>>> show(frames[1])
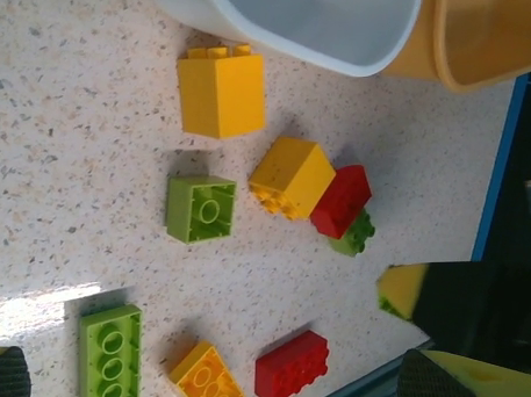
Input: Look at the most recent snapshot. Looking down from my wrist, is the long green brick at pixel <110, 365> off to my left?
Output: yes
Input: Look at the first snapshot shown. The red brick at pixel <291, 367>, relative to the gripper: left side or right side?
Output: right
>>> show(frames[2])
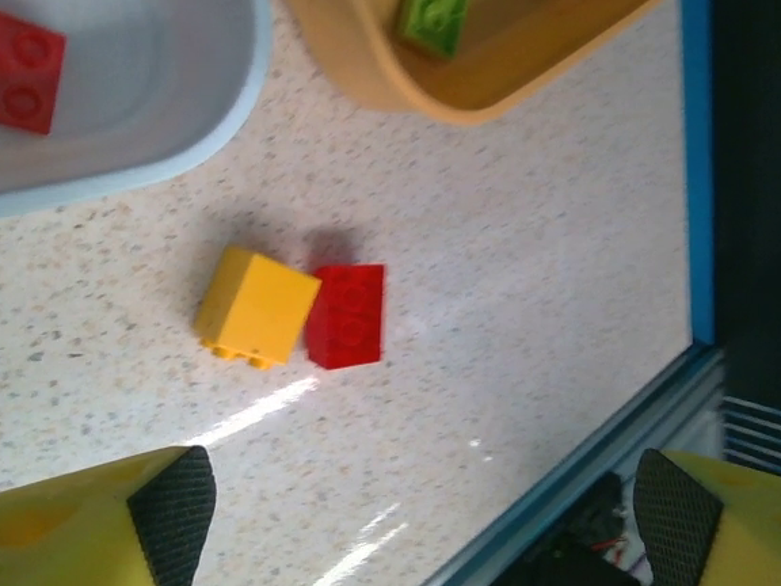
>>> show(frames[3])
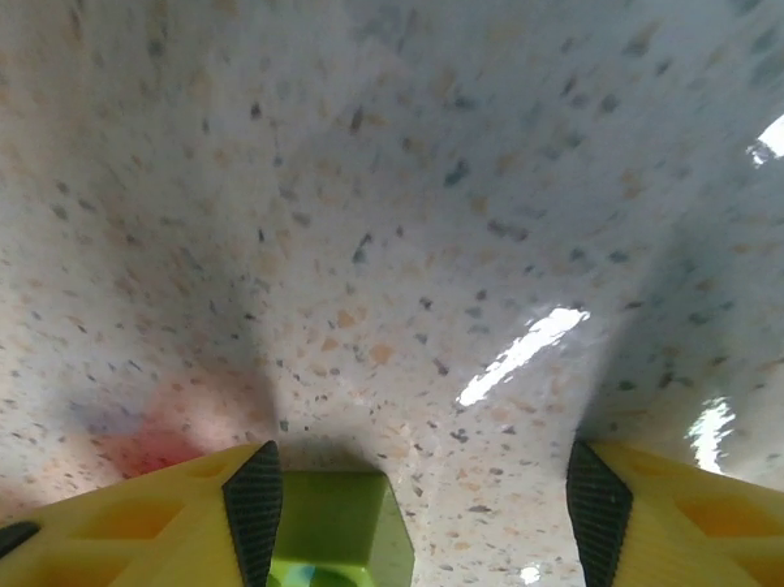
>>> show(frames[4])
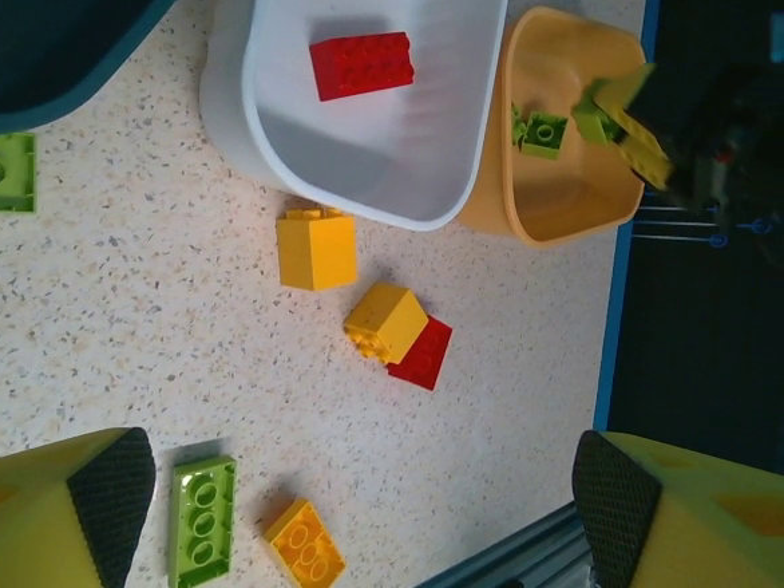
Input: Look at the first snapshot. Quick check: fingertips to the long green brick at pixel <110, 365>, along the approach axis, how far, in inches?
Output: 4.4 inches
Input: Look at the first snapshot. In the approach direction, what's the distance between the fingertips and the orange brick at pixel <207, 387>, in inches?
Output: 5.2 inches
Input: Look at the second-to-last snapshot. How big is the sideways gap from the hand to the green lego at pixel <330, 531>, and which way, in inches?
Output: left 0.7 inches
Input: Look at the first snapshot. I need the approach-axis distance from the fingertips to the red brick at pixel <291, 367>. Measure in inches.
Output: 7.1 inches
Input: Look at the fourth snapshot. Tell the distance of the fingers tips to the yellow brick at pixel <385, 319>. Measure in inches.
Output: 9.0 inches
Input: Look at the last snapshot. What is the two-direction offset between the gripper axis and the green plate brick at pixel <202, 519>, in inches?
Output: left 3.3 inches / down 6.7 inches
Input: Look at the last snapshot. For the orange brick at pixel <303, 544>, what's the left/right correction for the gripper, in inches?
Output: left 1.4 inches
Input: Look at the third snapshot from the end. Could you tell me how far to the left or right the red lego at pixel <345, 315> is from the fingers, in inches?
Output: left 1.4 inches
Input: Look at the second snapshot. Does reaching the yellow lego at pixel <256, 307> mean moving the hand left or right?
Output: left
